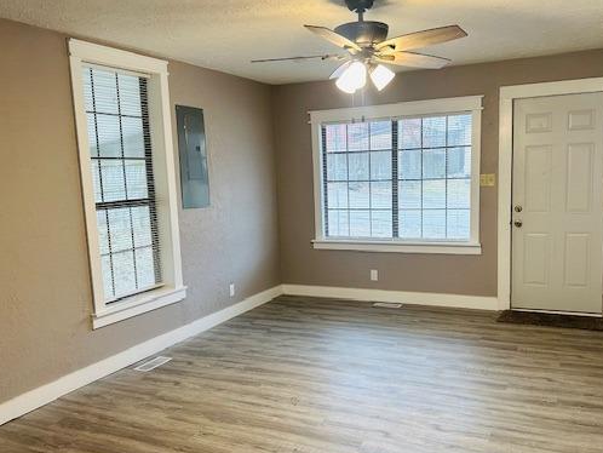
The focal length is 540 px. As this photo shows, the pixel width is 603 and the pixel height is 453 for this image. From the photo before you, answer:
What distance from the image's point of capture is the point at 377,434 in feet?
9.54

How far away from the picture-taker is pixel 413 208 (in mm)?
5671

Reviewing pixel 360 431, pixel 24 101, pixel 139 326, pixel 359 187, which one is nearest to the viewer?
pixel 360 431

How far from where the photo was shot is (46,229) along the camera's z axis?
3.63 meters

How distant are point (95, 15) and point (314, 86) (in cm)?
292

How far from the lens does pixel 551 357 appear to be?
3.90m

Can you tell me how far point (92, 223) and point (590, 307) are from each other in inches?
171

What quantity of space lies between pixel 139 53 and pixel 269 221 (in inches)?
93.7

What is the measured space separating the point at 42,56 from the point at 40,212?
1004 millimetres

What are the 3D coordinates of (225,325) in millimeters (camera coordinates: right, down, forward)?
(-719, 944, 5183)

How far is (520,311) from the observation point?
5138 millimetres

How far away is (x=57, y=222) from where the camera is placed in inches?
146

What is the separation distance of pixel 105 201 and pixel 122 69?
1.02 meters

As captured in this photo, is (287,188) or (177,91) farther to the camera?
(287,188)

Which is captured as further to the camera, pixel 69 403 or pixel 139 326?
pixel 139 326

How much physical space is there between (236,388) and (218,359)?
0.64m

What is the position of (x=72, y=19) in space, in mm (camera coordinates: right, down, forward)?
(-1409, -1268, 3482)

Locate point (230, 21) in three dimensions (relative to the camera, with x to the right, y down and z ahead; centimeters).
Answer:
(-45, -130, 354)

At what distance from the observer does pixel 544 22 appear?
3.69 meters

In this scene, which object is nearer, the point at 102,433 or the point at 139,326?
the point at 102,433

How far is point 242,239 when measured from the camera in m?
5.65

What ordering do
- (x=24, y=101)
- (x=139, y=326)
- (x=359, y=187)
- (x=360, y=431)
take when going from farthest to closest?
(x=359, y=187) → (x=139, y=326) → (x=24, y=101) → (x=360, y=431)

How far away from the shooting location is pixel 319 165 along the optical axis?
239 inches
